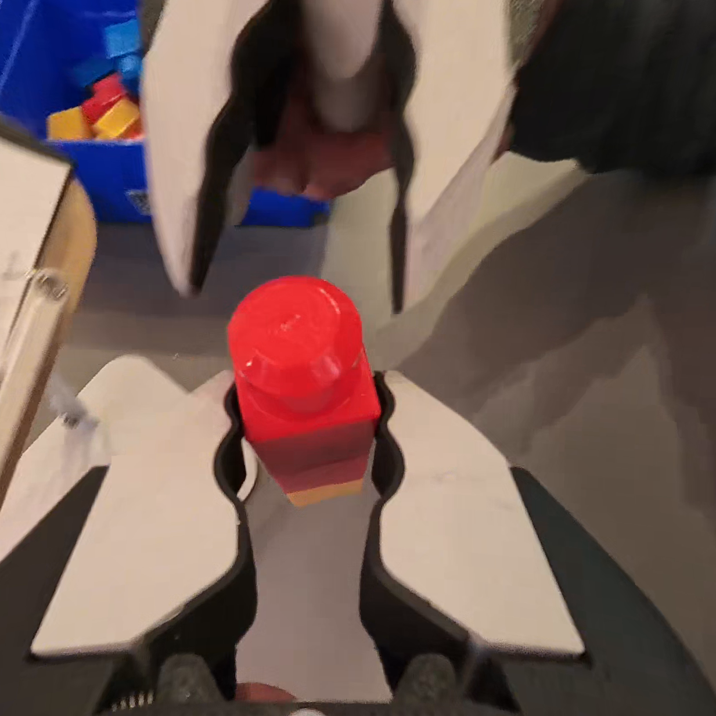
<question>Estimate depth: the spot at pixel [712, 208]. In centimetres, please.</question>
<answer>41 cm.</answer>
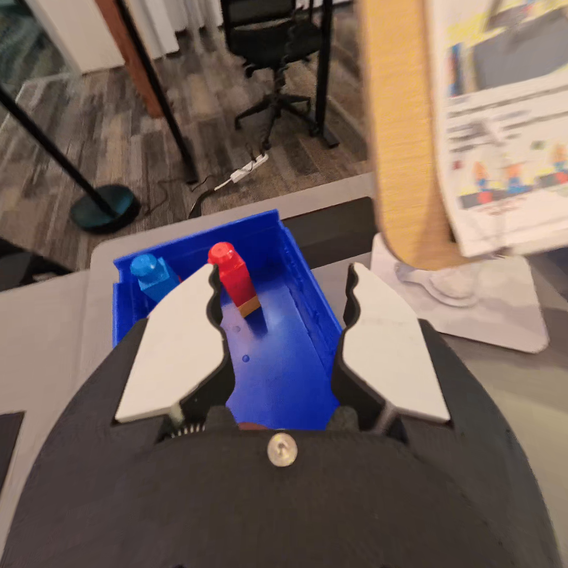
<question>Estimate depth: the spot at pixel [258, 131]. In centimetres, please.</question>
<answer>190 cm.</answer>
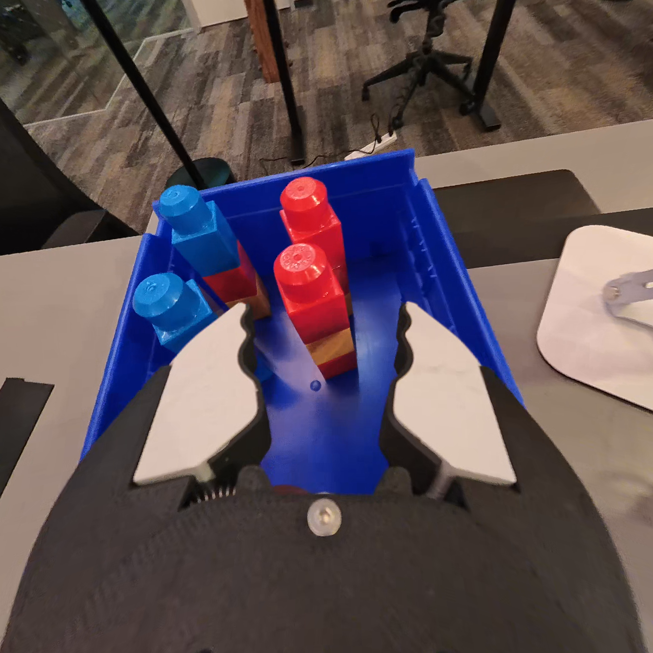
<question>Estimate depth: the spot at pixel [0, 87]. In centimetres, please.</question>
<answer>277 cm.</answer>
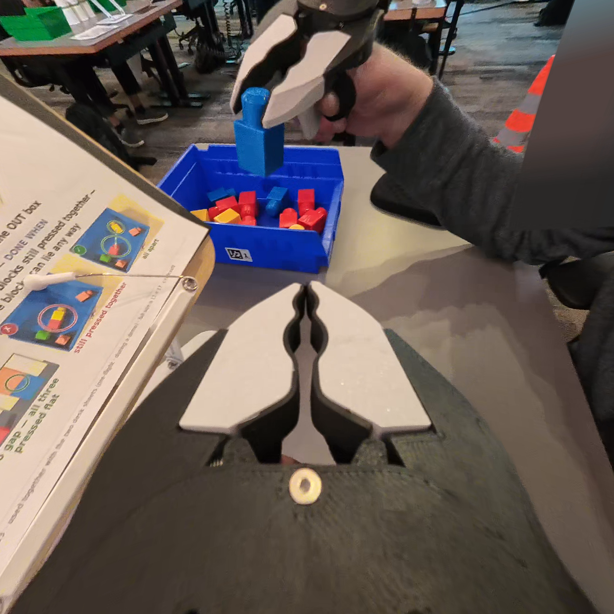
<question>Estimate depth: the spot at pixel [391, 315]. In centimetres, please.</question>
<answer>38 cm.</answer>
